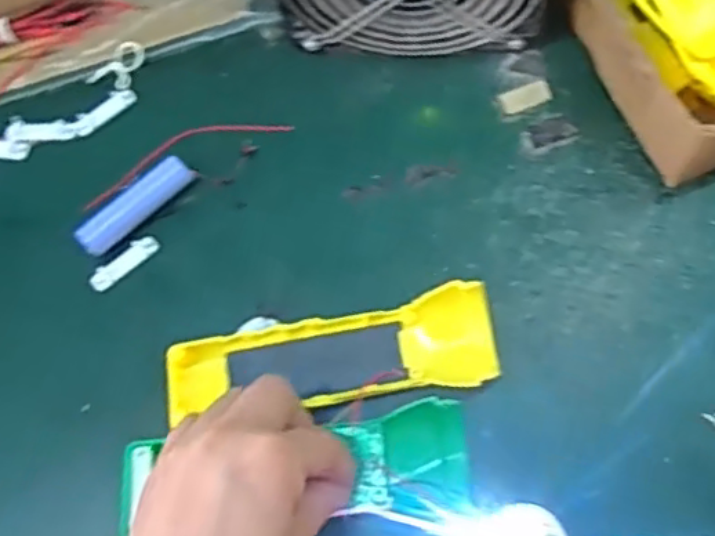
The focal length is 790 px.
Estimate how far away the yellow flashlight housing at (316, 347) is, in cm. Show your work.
Edges: (165, 385), (492, 330)
True span ≈ 17.1 cm
Span in pixels = √((492 − 165)² + (385 − 330)²) = 332 px
Depth = focal length × true span ÷ span in pixels = 790 × 17.1 ÷ 332 = 40.7 cm
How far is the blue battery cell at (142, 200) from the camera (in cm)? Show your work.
Edges: (81, 249), (186, 164)
True span ≈ 7.5 cm
Span in pixels = √((186 − 81)² + (249 − 164)²) = 135 px
Depth = focal length × true span ÷ span in pixels = 790 × 7.5 ÷ 135 = 43.9 cm
